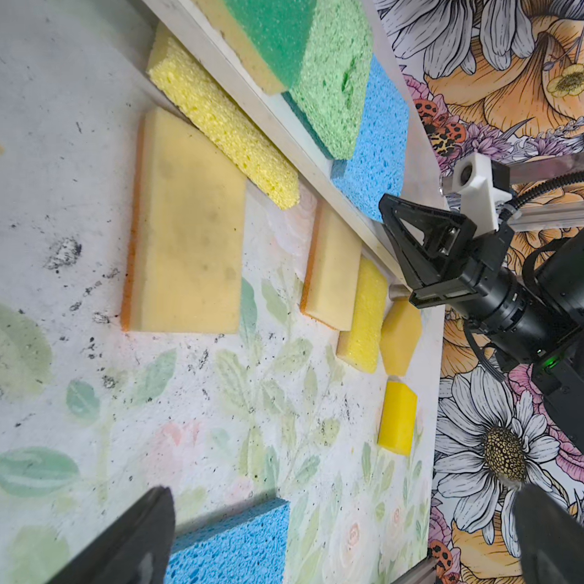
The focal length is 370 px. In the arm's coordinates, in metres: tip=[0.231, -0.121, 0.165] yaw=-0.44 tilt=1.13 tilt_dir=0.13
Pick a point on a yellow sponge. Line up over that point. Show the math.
Yellow sponge: at (178, 74)
Spot straight below the gripper: (37, 426)
Error right in the image ≈ 0.041 m
Error up in the image ≈ 0.166 m
Image right, in the arm's axes = (cos(yaw), sin(yaw)) = (cos(-0.44), sin(-0.44)) = (0.905, -0.426)
Image up, in the arm's axes = (-sin(yaw), cos(yaw)) = (0.426, 0.905)
Move = error right × image right + error up × image up = 0.041 × (0.905, -0.426) + 0.166 × (0.426, 0.905) = (0.108, 0.133) m
Target = tip + move = (0.231, -0.121) + (0.108, 0.133) = (0.339, 0.012) m
Distance to move = √(0.108² + 0.133²) = 0.171 m
Already lined up (within 0.02 m)? 0.171 ≥ 0.02, so no
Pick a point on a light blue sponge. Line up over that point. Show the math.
Light blue sponge: at (368, 175)
Spot straight below the gripper: (37, 426)
Error right in the image ≈ 0.184 m
Error up in the image ≈ 0.153 m
Image right, in the arm's axes = (cos(yaw), sin(yaw)) = (cos(-0.44), sin(-0.44)) = (0.905, -0.426)
Image up, in the arm's axes = (-sin(yaw), cos(yaw)) = (0.426, 0.905)
Move = error right × image right + error up × image up = 0.184 × (0.905, -0.426) + 0.153 × (0.426, 0.905) = (0.232, 0.060) m
Target = tip + move = (0.231, -0.121) + (0.232, 0.060) = (0.463, -0.061) m
Distance to move = √(0.232² + 0.060²) = 0.240 m
Already lined up (within 0.02 m)? 0.240 ≥ 0.02, so no
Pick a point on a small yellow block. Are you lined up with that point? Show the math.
Small yellow block: at (401, 400)
Spot straight below the gripper: (37, 426)
Error right in the image ≈ 0.421 m
Error up in the image ≈ -0.065 m (measured in the arm's xy plane; from this camera angle, the point appears above the landing spot)
Image right, in the arm's axes = (cos(yaw), sin(yaw)) = (cos(-0.44), sin(-0.44)) = (0.905, -0.426)
Image up, in the arm's axes = (-sin(yaw), cos(yaw)) = (0.426, 0.905)
Move = error right × image right + error up × image up = 0.421 × (0.905, -0.426) + (-0.065) × (0.426, 0.905) = (0.353, -0.238) m
Target = tip + move = (0.231, -0.121) + (0.353, -0.238) = (0.584, -0.359) m
Distance to move = √(0.353² + (-0.238)²) = 0.426 m
Lined up (within 0.02 m)? 0.426 ≥ 0.02, so no
